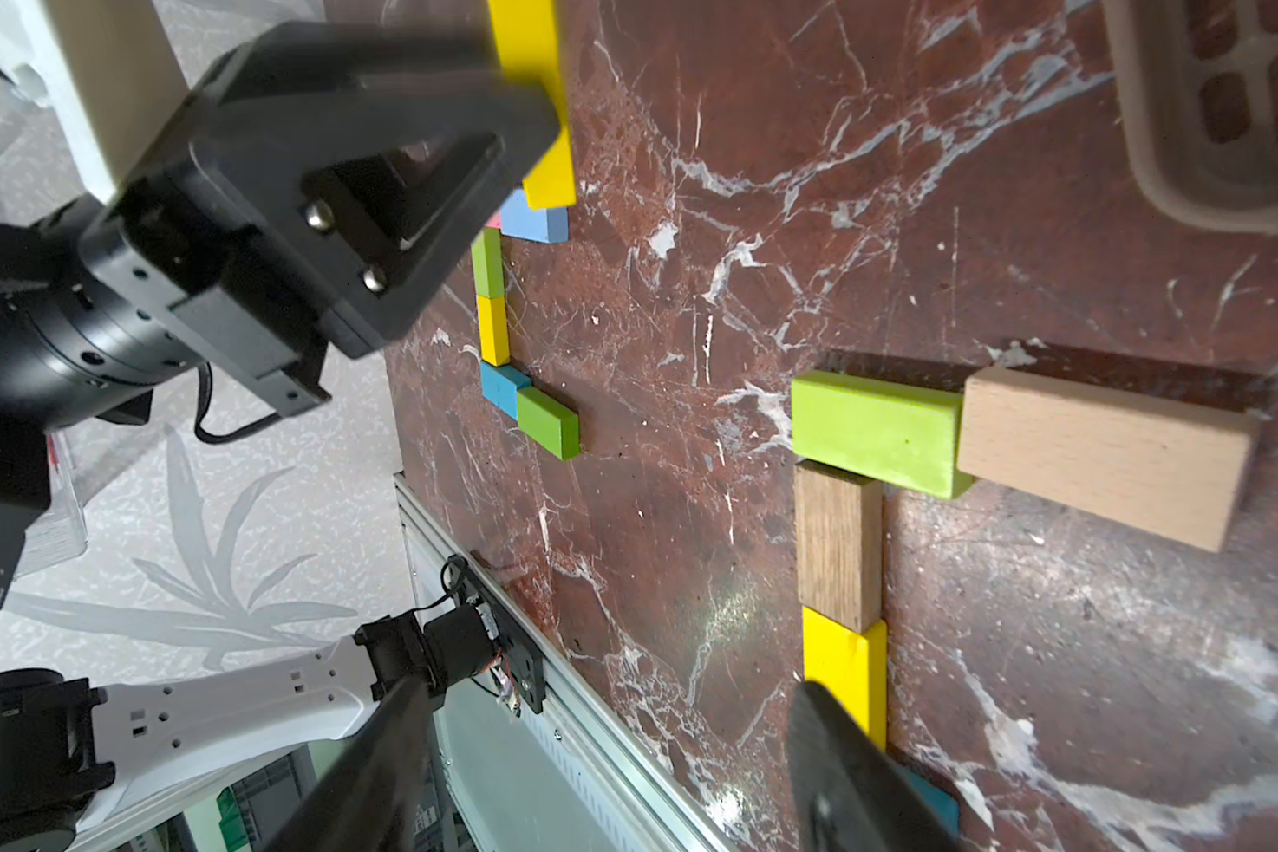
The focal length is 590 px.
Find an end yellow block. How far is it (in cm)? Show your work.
Position in the image: (841, 654)
Edges: (804, 678), (886, 678)
Span in the image = 886 - 804 = 82 px
True span ≈ 3.4 cm
Distance = focal length × true span / span in the image = 590 × 3.4 / 82 = 24.5 cm
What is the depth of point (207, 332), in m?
0.147
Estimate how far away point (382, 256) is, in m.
0.162
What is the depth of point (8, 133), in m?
0.562
